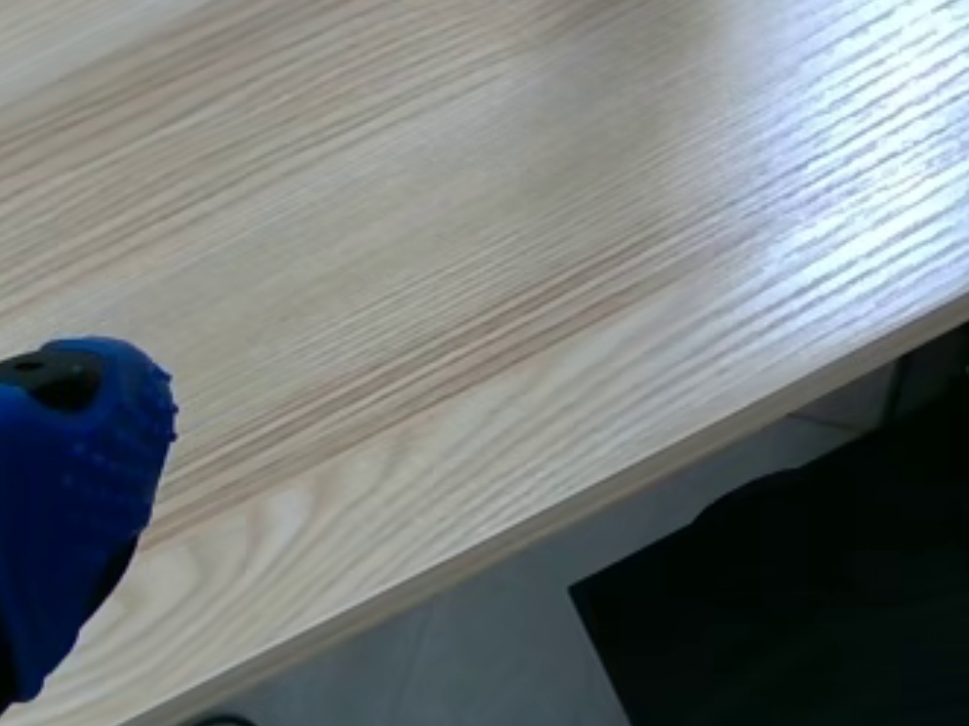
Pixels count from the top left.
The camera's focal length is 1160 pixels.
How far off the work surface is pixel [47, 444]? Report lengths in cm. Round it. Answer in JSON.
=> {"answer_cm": 17}
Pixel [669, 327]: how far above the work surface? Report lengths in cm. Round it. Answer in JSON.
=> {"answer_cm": 0}
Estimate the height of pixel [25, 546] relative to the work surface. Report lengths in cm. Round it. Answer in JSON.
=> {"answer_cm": 17}
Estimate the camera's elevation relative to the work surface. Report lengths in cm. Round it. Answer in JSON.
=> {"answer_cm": 25}
